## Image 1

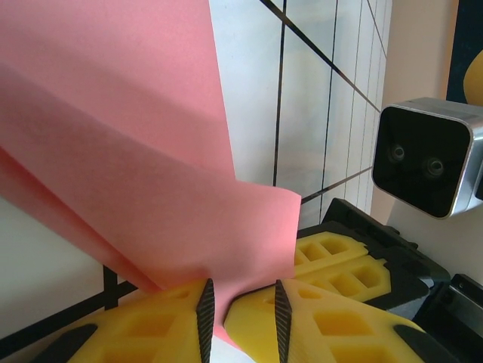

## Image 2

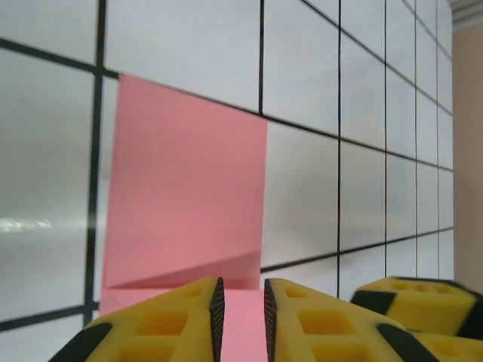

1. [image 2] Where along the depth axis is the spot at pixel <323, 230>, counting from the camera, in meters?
Maybe 0.243 m.
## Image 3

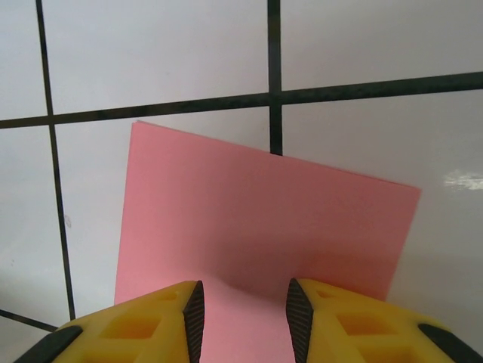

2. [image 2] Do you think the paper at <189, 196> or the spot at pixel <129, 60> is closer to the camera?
Closer: the spot at pixel <129, 60>
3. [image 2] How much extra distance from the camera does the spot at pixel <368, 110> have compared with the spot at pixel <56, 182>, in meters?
0.186 m more distance.
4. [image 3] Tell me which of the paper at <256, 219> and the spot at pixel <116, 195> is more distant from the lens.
The spot at pixel <116, 195> sits farther back.
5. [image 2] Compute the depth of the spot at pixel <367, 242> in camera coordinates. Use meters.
I'd say 0.295 m.
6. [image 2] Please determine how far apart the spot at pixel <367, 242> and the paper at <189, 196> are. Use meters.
Roughly 0.213 m.
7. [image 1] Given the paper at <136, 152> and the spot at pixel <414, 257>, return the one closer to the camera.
The closer one is the paper at <136, 152>.
